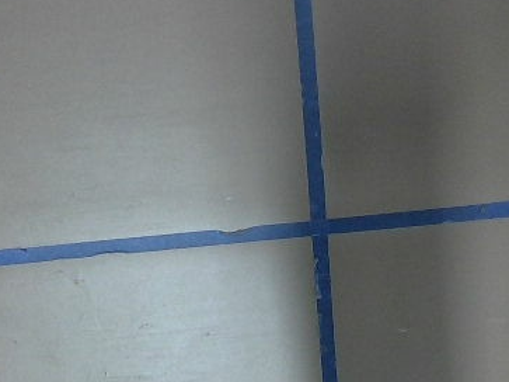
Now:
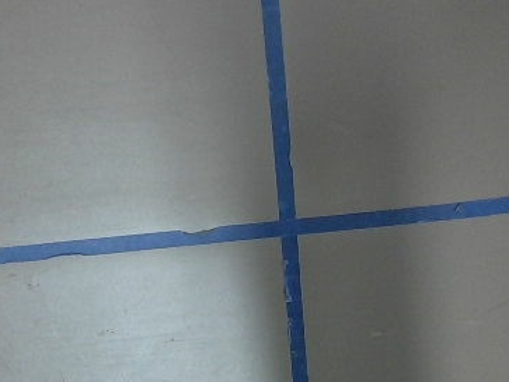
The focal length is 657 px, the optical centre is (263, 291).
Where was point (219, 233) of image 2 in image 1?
[253, 233]
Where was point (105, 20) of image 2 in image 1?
[149, 32]
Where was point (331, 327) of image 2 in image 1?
[359, 323]
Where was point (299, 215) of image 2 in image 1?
[329, 216]
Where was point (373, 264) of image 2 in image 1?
[400, 263]
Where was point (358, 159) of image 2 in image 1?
[386, 162]
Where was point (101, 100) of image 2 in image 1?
[144, 107]
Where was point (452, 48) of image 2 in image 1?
[477, 56]
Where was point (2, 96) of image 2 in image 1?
[52, 103]
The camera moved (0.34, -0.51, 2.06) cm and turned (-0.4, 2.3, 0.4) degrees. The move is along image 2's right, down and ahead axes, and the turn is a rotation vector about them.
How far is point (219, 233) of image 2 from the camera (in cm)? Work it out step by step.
Same point in image 1: (253, 233)
Lens distortion: small
With the camera's turn undone = (253, 233) rotated by (0.4, -2.3, -0.4) degrees = (226, 228)
Disparity in x = 226 − 219 = 7 px, too small to triangulate
Depth ≈ 39.0 cm
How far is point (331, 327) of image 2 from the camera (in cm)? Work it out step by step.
Same point in image 1: (359, 323)
Lens distortion: small
With the camera's turn undone = (359, 323) rotated by (0.4, -2.3, -0.4) degrees = (332, 318)
Disparity in y = 318 − 327 = -9 px, too small to triangulate
Depth ≈ 40.9 cm
